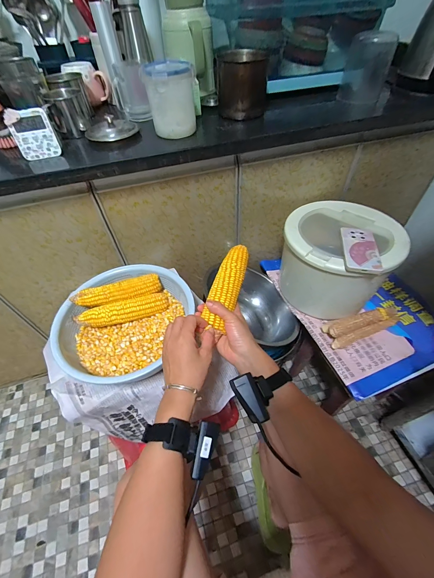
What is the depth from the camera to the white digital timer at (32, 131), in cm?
51.1
